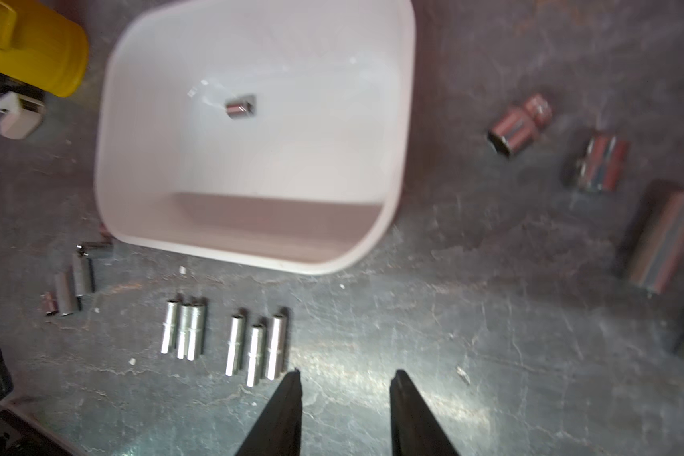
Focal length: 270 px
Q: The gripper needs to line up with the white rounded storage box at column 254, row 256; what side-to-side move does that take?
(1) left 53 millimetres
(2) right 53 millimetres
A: 1
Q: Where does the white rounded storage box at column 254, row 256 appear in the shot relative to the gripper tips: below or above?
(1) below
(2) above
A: 2
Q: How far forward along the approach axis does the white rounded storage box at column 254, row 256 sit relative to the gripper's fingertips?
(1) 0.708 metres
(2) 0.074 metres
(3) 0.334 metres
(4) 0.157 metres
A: 2
